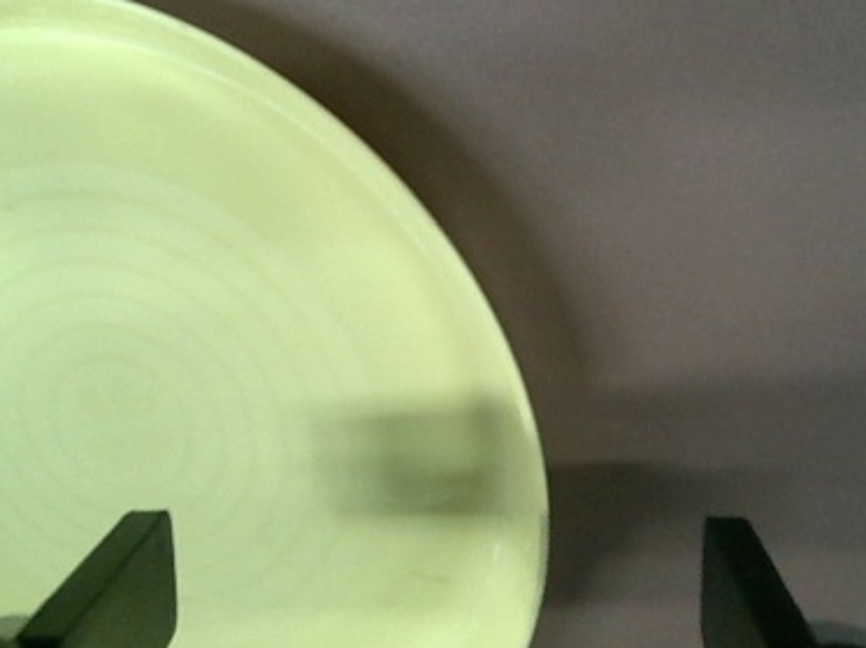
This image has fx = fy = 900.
**What's the lateral misalignment of the yellow plate at (110, 370) relative to the jaws?
Options: 67 mm right | 67 mm left**
67 mm left

**Give the along-axis distance from the fingertip plane to the yellow plate at (110, 370).**
15 mm

**In the gripper's frame of reference, is the yellow plate at (110, 370) up or down from the jaws' axis, and how much?
Options: 27 mm up | 27 mm down**
27 mm up

